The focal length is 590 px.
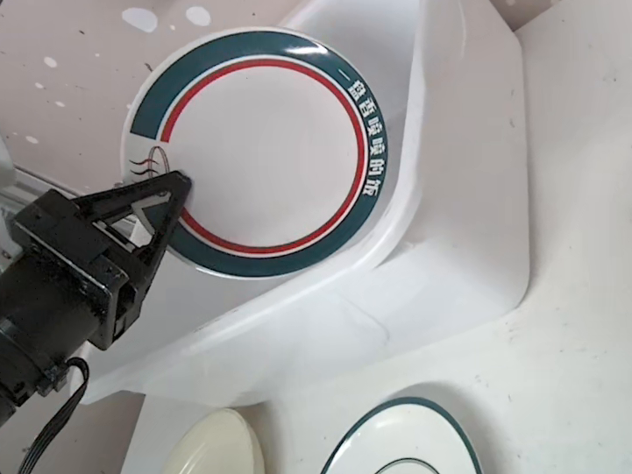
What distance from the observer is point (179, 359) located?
1.475ft

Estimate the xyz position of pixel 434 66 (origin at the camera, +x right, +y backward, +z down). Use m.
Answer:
(0.072, -0.344, -0.097)

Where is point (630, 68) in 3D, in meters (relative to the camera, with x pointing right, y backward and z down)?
(0.231, -0.387, -0.116)

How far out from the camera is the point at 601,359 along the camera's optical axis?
32.4cm

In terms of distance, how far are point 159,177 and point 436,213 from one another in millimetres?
205

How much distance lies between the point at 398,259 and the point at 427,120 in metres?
0.074

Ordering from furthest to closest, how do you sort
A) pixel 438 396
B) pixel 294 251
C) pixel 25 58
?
pixel 25 58, pixel 294 251, pixel 438 396

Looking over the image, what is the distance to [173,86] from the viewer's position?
1.483 feet

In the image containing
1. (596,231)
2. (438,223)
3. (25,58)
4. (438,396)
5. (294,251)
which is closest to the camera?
(438,223)

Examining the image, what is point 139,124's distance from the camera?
0.451 metres

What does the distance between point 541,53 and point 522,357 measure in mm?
258

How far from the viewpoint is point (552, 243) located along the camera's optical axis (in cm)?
38.8

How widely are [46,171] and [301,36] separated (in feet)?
1.895

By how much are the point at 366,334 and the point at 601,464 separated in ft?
0.572

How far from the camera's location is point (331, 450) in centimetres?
50.3

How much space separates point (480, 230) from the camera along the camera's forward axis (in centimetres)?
35.1

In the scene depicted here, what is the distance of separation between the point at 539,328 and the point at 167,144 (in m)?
0.284

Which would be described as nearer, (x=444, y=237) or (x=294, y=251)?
(x=444, y=237)

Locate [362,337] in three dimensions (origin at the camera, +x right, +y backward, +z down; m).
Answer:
(0.037, -0.426, 0.065)

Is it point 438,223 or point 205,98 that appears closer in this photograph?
point 438,223

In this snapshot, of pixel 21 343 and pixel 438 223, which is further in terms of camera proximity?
pixel 21 343

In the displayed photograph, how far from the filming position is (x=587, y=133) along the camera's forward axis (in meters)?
0.398

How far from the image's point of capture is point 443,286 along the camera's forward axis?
0.356m
